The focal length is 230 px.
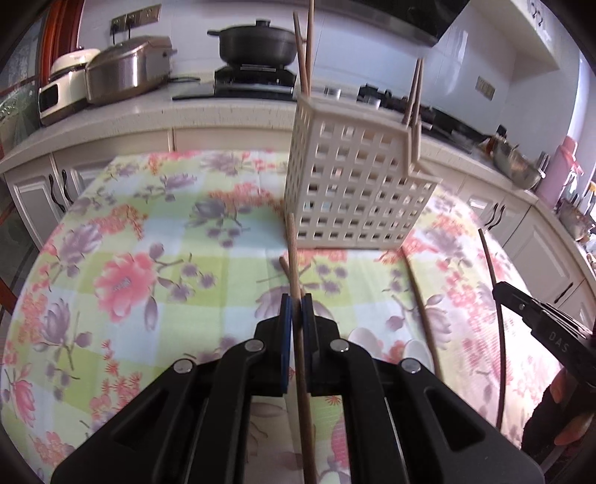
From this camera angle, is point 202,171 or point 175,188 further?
point 202,171

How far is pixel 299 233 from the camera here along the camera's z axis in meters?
0.23

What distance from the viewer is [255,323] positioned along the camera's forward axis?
178 millimetres

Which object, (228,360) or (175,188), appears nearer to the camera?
(228,360)

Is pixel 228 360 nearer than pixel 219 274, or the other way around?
pixel 228 360

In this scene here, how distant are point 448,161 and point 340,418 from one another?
1.833 feet

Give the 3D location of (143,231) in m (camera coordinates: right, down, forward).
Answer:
(-0.180, -0.015, 0.226)

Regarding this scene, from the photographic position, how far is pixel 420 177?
0.615 ft

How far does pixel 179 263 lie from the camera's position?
206 millimetres

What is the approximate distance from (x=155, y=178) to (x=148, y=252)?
165 millimetres

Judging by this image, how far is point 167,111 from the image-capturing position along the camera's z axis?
30.6 cm

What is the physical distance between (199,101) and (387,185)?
1.239 ft

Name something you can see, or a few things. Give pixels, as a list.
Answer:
- light wooden chopstick (294, 261)

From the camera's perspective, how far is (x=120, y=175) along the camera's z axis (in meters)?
0.30

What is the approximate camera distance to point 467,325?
202 mm

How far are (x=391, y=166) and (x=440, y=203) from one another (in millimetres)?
315

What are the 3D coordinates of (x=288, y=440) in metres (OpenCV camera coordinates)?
(-0.006, 0.134, 0.114)

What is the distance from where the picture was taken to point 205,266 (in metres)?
0.21
